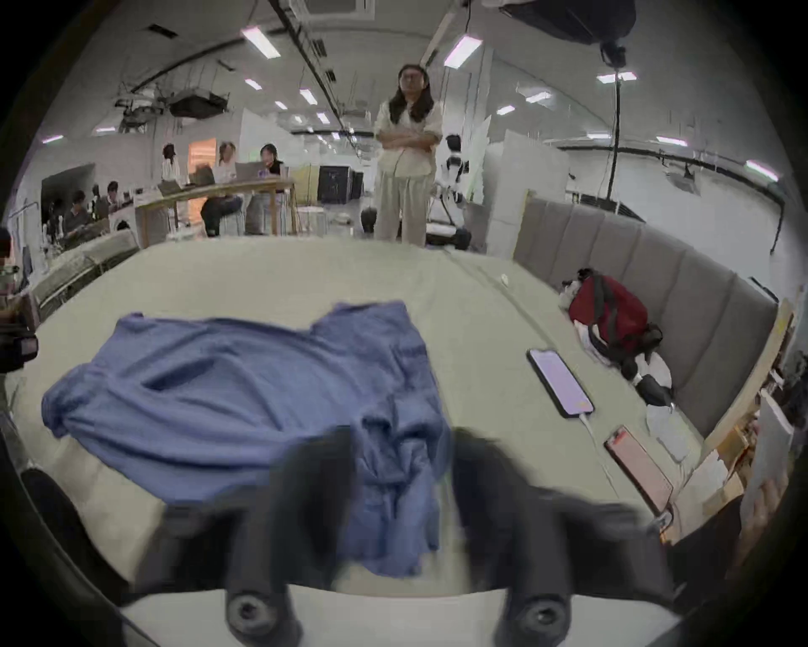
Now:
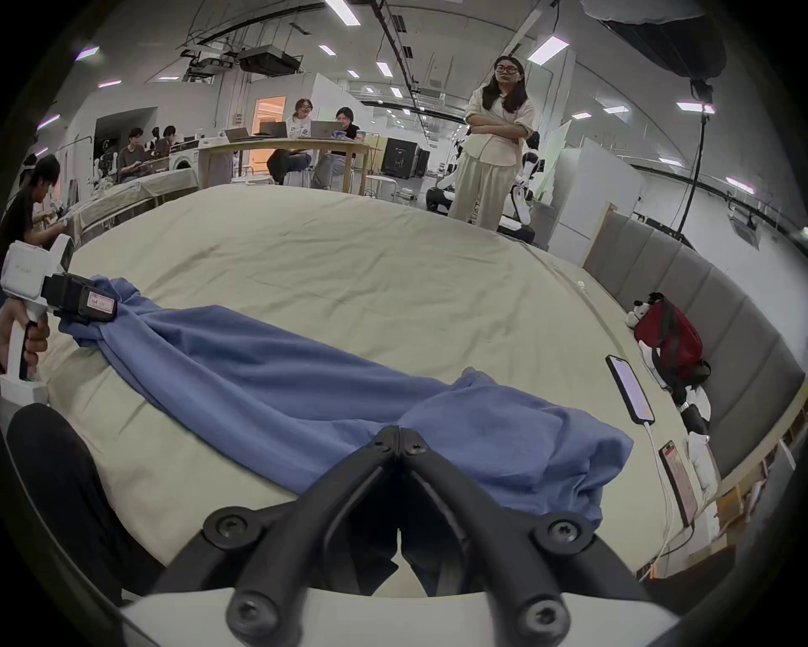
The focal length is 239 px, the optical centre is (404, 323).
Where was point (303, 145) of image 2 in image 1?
[230, 190]
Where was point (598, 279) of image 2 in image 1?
[528, 267]
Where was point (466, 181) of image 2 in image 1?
[386, 198]
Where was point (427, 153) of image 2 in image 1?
[360, 174]
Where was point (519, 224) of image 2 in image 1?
[454, 228]
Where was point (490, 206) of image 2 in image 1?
[412, 218]
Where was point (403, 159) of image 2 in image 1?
[337, 183]
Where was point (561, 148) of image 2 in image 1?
[486, 145]
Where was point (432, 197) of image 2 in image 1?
[366, 218]
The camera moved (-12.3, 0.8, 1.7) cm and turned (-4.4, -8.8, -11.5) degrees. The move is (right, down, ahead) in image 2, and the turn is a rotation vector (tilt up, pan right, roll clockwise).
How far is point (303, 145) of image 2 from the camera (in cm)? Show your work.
Match in image 1: (230, 190)
Lens distortion: too large to triangulate
Estimated depth ≈ 139.4 cm
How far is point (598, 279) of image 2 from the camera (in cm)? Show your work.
Match in image 1: (528, 267)
Lens distortion: too large to triangulate
Estimated depth ≈ 83.8 cm
